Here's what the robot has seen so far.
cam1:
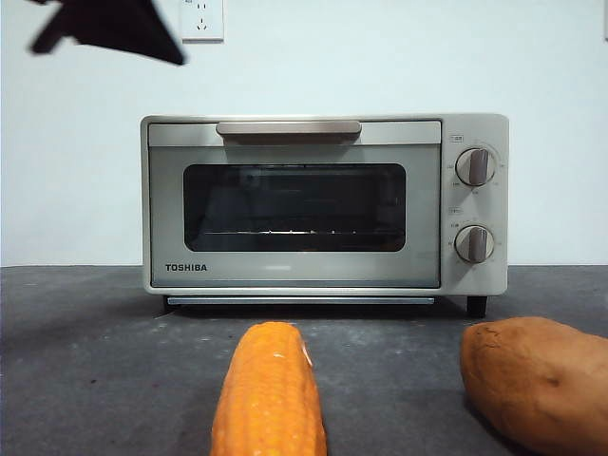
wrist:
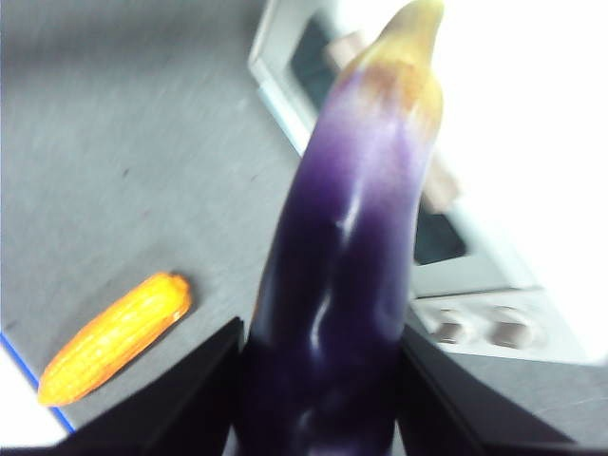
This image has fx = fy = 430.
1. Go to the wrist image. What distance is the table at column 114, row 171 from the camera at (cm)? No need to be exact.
40
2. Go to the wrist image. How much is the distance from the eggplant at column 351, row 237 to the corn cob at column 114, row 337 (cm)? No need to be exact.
30
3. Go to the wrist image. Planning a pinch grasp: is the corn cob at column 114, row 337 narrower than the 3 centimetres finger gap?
nope
